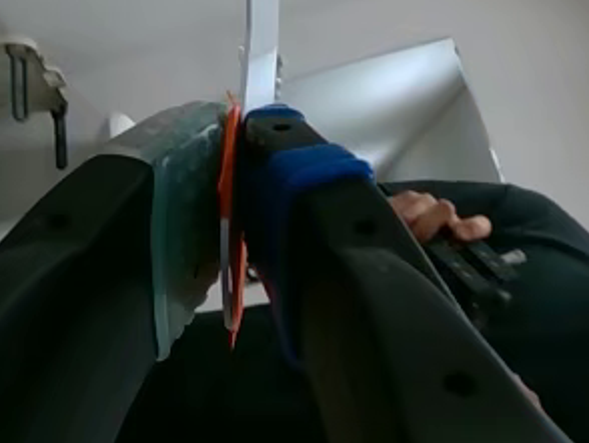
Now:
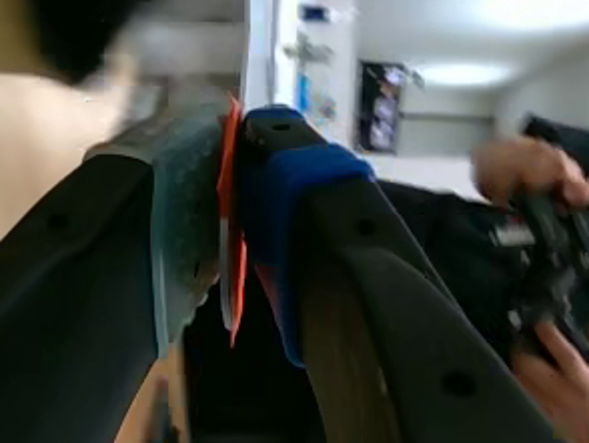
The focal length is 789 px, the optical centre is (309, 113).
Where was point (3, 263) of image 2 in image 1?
on the gripper
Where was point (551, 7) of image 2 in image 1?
[388, 82]
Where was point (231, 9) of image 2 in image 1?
hidden
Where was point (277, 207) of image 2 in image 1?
on the gripper
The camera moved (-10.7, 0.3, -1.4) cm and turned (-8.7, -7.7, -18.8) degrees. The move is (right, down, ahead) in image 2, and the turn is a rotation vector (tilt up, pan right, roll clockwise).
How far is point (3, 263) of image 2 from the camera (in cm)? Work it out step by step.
Match in image 1: it moves with the camera, so can't triangulate
Estimated depth ≈ 7.9 cm
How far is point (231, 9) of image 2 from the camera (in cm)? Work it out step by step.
Match in image 1: hidden, so can't triangulate
Estimated depth ≈ 251.7 cm
